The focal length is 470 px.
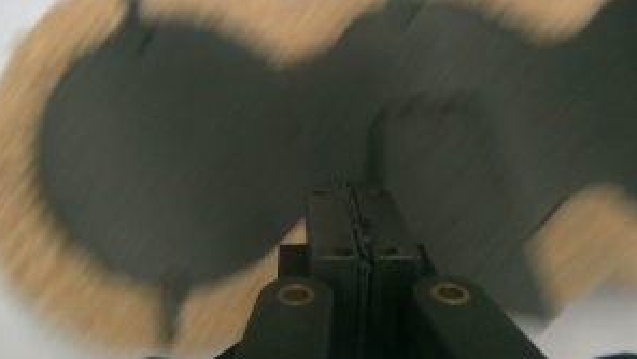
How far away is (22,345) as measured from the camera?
161 millimetres

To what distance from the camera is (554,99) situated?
0.164m

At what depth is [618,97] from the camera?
178 mm

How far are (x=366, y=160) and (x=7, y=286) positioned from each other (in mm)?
137

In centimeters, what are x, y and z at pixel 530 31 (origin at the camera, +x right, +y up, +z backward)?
(7.4, 5.2, -16.6)

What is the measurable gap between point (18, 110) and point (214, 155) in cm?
8.0

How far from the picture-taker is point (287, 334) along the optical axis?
0.063 meters

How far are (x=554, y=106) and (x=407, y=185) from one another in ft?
0.197

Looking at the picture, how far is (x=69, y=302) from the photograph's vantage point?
160 millimetres

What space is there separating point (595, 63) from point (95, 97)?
0.185m

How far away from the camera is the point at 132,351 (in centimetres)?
15.7

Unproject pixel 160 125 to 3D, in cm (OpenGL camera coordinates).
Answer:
(-5.6, 1.9, -16.3)

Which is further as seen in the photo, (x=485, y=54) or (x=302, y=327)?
(x=485, y=54)

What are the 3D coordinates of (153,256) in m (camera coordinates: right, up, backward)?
(-0.056, -0.027, -0.157)

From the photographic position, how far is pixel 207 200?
0.159 metres

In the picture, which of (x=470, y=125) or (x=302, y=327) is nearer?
(x=302, y=327)

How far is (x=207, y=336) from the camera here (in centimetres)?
15.0

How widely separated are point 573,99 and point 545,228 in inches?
1.89

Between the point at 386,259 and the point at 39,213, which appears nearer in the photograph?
the point at 386,259

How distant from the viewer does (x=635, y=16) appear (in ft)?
0.595

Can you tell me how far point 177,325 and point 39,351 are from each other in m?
0.054
